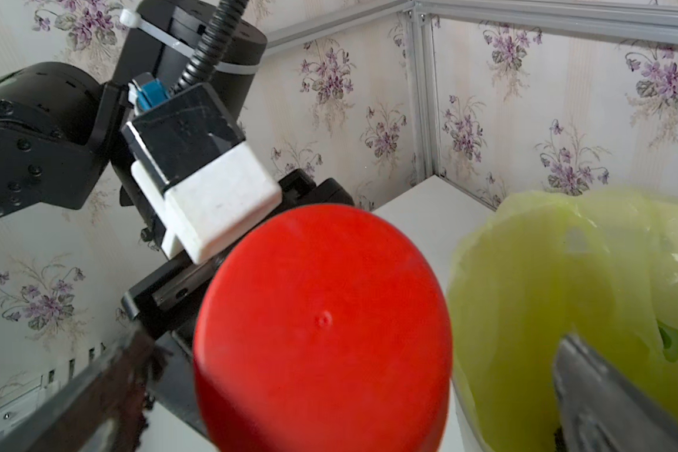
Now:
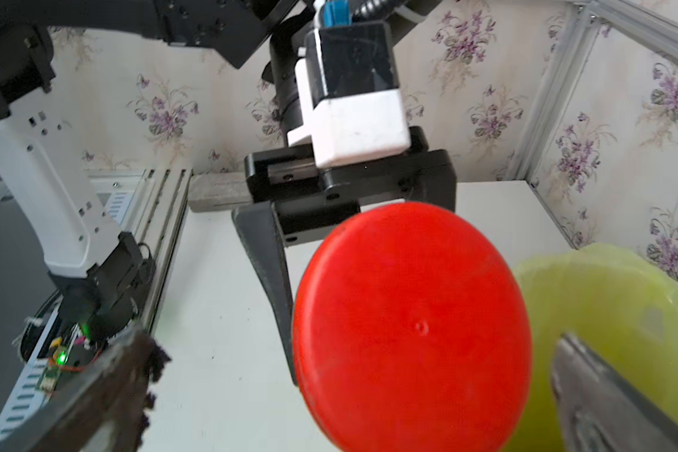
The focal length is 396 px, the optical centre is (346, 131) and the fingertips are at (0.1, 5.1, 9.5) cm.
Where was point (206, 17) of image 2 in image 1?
[14, 172]
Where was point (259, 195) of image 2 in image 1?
[157, 331]
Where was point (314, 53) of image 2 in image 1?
[138, 146]
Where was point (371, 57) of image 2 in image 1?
[203, 122]
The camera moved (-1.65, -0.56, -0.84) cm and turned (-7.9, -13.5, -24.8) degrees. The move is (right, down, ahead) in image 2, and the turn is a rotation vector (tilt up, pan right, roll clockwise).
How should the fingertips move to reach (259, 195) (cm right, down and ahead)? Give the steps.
Match in image 1: (157, 331)
Lens distortion: small, but non-square pixels can throw off triangulation
Estimated depth ≈ 21.9 cm
Right of the camera ≈ -4.8 cm
Down from the camera ≈ 3.3 cm
Offset = (right, down, depth) − fingertips = (-4.8, 3.3, 21.9) − (0.1, 5.1, 9.5) = (-4.9, -1.8, 12.4) cm
Between the fingers? no
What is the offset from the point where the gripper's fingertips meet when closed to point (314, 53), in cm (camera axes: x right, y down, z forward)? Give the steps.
Match in image 1: (138, 146)
Lens distortion: small
Corrected for the turn = (138, 146) rotated by (7.9, 13.5, 24.8) degrees = (264, 30)
Disparity in x = 264 − 314 = -50 px
Pixels from centre = 264 − 346 = -82 px
Depth = (focal length × move right − pixels from centre × move ahead) / disparity = (396 × (-1.65) − (-82) × (-0.84)) / (-50) = (-653.4 − 68.88) / (-50) = -722.28 / (-50) = 14.4 cm
Right of the camera ≈ -1.2 cm
Down from the camera ≈ -2.6 cm
Offset = (right, down, depth) − fingertips = (-1.2, -2.6, 14.4) − (0.1, 5.1, 9.5) = (-1.3, -7.7, 4.9) cm
Between the fingers? no
